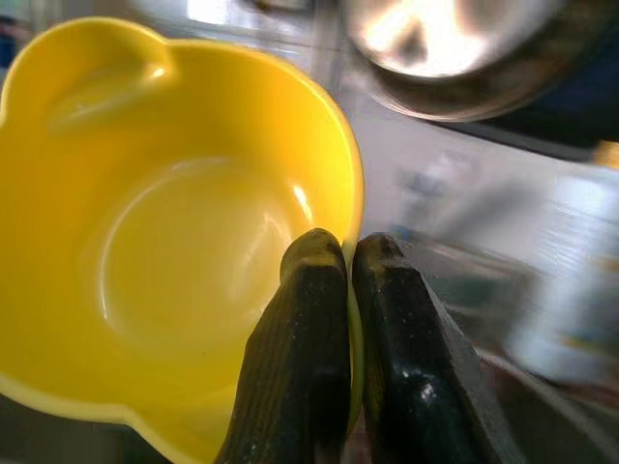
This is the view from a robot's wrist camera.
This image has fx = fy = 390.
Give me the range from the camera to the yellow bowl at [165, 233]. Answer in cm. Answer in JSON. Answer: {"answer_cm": 14.5}
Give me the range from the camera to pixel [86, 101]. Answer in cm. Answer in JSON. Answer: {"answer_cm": 13.0}
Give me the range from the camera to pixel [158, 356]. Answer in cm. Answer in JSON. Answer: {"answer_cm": 12.7}
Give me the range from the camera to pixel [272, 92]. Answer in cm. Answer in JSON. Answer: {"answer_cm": 12.3}
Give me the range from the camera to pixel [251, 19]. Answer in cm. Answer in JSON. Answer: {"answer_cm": 54.0}
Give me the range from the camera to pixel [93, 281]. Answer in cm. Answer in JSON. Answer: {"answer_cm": 13.8}
